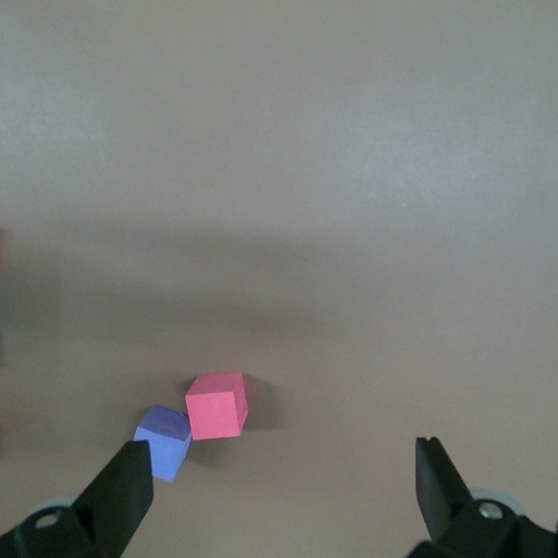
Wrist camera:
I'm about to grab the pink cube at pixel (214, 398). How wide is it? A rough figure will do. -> roughly 7 centimeters
